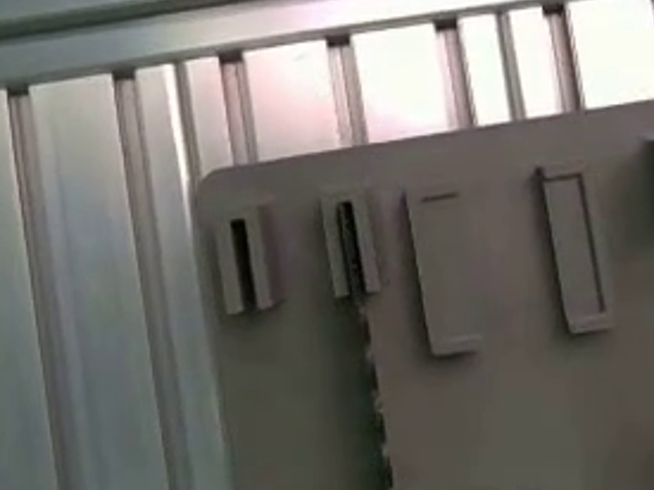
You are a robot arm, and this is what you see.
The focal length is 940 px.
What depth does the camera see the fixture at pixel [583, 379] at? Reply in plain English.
From the lens, the fixture at pixel [583, 379] is about 33.0cm away.
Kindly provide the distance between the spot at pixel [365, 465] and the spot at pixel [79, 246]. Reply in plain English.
The spot at pixel [365, 465] and the spot at pixel [79, 246] sit about 12.8cm from each other.
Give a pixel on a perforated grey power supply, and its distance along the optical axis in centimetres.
I'd need a view that shows the perforated grey power supply, and this one doesn't.
